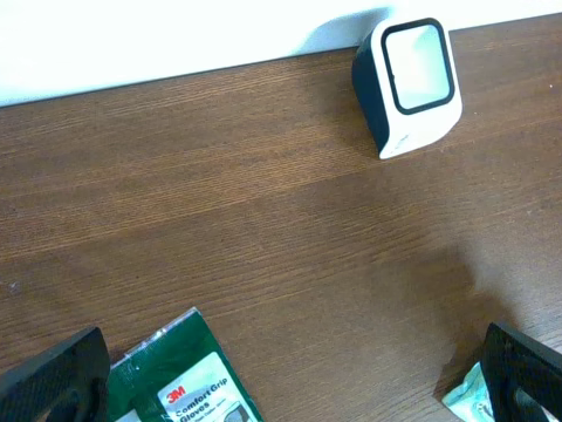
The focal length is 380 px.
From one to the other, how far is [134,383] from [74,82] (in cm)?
29.1

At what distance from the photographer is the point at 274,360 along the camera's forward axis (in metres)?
0.37

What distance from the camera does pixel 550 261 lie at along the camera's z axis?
1.426ft

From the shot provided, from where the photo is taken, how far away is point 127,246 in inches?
14.55

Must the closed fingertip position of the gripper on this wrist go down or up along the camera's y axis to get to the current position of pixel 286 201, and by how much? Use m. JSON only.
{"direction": "up", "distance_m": 0.044}

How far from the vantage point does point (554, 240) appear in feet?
1.45

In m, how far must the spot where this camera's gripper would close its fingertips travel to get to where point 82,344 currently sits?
0.05

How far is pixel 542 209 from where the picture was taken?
44.8 cm

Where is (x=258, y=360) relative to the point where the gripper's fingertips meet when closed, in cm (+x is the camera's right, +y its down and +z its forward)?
(-2.5, 10.9, 27.0)

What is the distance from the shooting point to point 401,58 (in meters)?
0.37

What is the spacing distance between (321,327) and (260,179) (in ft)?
0.54

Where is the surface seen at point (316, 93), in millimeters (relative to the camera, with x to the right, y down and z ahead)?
(41, -135, 434)

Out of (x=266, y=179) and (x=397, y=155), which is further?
(x=397, y=155)

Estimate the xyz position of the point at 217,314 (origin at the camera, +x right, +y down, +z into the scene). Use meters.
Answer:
(-0.061, 0.100, 0.369)

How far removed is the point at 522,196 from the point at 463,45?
0.21 metres

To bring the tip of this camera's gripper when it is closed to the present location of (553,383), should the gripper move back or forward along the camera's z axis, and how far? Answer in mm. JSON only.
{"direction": "back", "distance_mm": 27}

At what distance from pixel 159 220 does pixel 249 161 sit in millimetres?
110

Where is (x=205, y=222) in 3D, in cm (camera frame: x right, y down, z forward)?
(-7.6, 1.1, 38.6)

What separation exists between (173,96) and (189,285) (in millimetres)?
198

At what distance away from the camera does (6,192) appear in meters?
0.36

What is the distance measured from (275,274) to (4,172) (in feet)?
0.91

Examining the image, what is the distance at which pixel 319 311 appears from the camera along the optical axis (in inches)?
15.09

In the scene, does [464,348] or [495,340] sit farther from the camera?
[464,348]

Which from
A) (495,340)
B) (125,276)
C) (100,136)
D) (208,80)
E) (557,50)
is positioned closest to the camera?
(495,340)

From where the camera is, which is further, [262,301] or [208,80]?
[208,80]

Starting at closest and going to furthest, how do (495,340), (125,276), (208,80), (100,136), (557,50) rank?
(495,340) < (125,276) < (100,136) < (208,80) < (557,50)

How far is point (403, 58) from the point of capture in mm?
369
